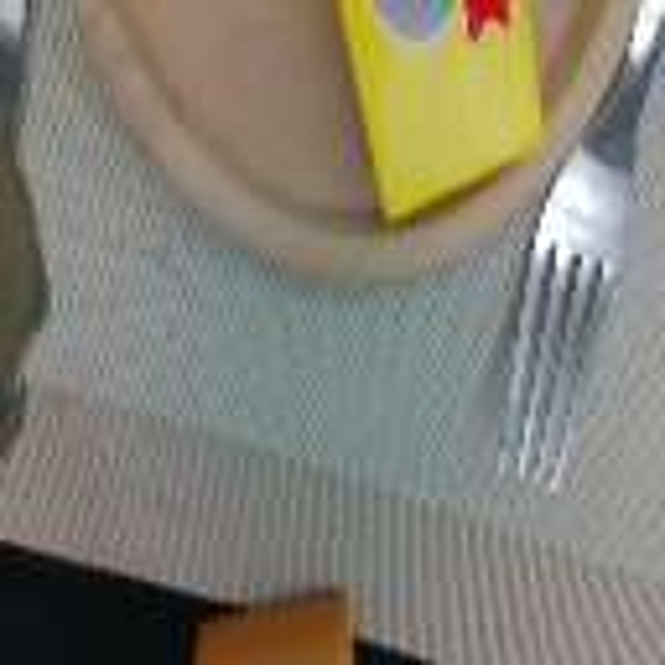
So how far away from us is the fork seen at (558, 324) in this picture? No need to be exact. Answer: 17 cm
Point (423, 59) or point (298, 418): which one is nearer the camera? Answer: point (423, 59)
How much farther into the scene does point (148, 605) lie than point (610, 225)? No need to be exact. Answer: 6 cm
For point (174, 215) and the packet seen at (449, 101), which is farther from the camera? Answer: point (174, 215)
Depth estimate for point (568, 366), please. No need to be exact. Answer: 17 cm
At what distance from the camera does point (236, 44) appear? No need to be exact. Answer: 14 cm
